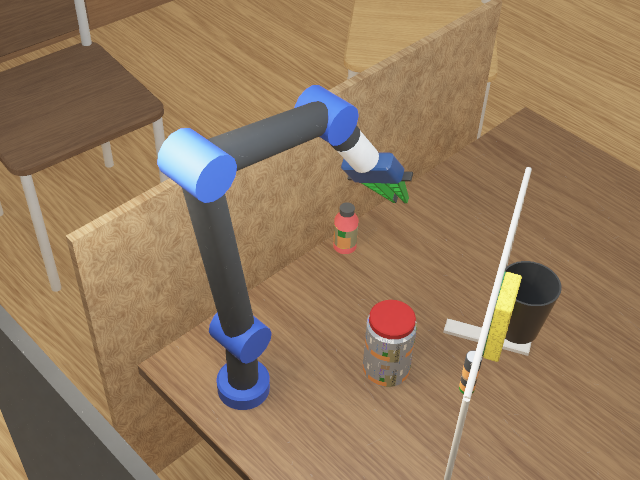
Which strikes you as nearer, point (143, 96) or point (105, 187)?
point (143, 96)

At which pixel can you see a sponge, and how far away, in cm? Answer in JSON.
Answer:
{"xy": [501, 316], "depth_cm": 124.0}

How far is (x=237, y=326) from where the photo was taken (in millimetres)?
1429

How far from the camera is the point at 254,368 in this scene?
1.535 metres

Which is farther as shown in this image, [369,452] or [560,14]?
[560,14]

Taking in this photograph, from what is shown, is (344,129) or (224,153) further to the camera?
(344,129)

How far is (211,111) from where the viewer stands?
315.1 centimetres

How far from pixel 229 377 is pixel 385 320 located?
0.284 metres

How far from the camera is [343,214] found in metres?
1.777

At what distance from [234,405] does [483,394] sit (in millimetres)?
439

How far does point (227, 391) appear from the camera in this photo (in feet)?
5.112

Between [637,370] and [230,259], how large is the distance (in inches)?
32.10

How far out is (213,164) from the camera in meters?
1.142

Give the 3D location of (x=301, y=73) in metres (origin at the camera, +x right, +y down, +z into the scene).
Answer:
(-0.068, -0.609, 3.322)

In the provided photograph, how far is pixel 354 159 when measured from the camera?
150.7 centimetres

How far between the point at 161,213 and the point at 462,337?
0.602m

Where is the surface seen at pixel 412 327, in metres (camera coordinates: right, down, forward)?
(0.155, 0.147, 1.522)

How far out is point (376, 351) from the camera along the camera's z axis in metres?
1.548

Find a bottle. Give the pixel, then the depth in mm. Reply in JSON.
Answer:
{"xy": [345, 229], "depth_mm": 1791}
